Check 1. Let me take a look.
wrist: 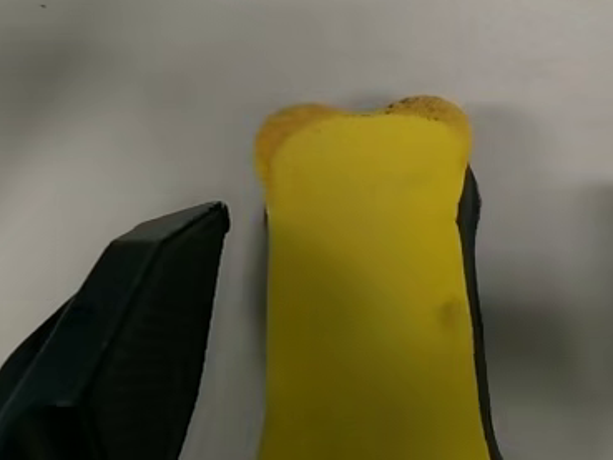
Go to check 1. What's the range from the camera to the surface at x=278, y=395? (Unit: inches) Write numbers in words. Four inches
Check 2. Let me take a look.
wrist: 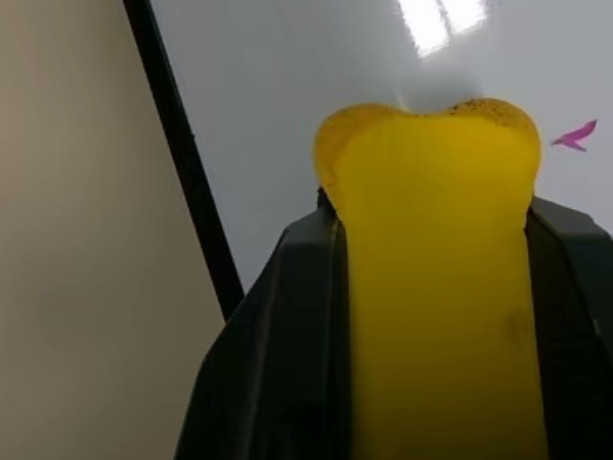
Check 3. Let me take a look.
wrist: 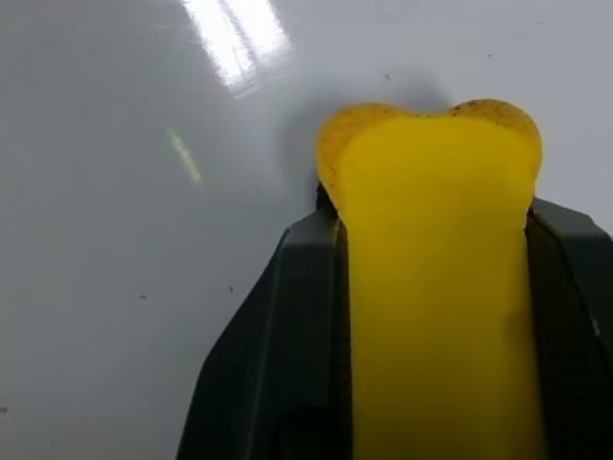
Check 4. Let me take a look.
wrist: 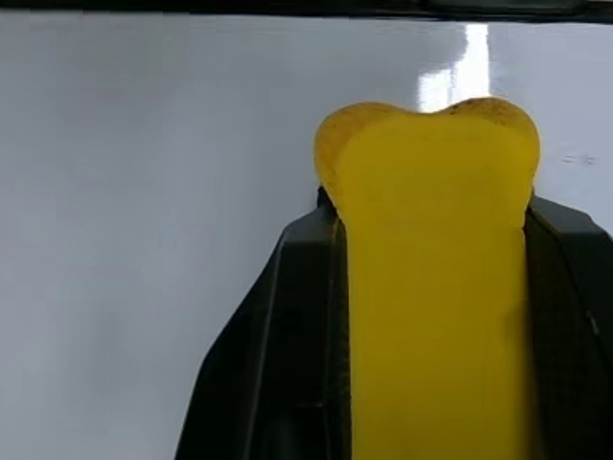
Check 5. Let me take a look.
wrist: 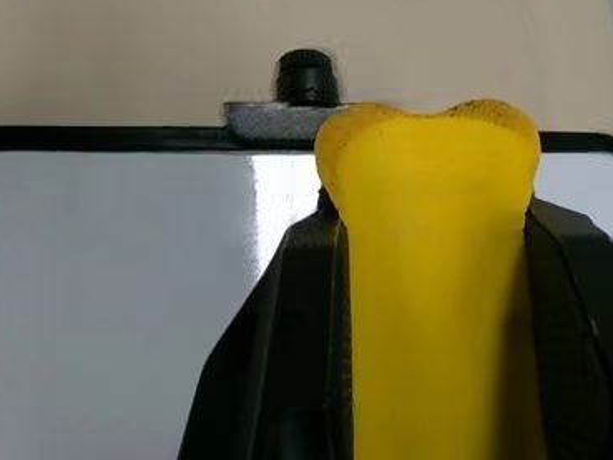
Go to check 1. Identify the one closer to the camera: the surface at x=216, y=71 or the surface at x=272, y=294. The surface at x=272, y=294
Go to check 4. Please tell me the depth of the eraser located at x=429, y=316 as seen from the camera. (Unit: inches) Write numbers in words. Three inches
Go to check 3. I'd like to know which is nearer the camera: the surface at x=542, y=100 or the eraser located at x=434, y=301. The eraser located at x=434, y=301
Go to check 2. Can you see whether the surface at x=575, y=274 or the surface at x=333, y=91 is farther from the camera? The surface at x=333, y=91
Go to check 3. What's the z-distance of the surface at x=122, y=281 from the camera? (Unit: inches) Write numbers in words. Four inches
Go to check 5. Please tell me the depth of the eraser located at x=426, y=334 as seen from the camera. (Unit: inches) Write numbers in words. Three inches
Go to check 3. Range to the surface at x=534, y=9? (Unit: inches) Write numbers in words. Four inches
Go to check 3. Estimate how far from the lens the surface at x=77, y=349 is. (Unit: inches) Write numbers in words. Four inches
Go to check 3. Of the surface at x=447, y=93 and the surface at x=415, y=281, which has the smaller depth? The surface at x=415, y=281
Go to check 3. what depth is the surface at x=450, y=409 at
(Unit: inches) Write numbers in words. Three inches
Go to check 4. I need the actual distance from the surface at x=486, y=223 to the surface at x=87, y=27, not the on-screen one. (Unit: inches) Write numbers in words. Three inches
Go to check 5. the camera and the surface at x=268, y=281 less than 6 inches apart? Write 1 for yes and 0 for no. 1
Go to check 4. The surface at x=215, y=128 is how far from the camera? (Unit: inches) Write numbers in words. Four inches
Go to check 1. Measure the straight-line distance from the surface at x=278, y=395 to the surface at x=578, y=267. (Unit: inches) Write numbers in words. Two inches
